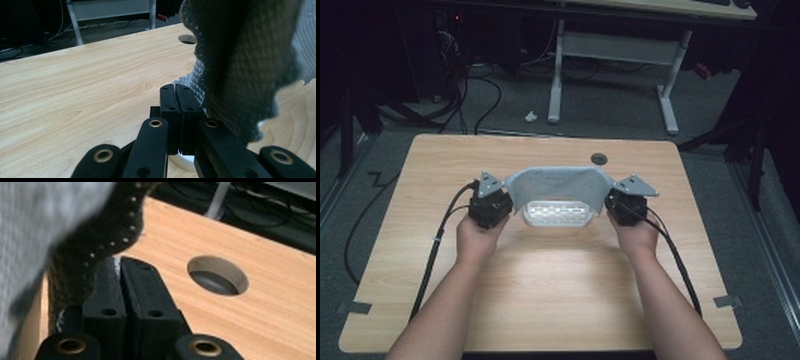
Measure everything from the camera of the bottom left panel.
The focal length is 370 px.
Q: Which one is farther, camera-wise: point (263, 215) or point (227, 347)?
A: point (263, 215)
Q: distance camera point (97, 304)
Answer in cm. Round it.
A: 8 cm
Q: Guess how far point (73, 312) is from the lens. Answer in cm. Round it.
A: 9 cm
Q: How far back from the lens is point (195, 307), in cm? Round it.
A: 28 cm
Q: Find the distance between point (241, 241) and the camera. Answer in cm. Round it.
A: 37 cm
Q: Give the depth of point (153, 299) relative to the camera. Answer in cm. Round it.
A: 9 cm
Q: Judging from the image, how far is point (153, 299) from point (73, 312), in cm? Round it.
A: 2 cm
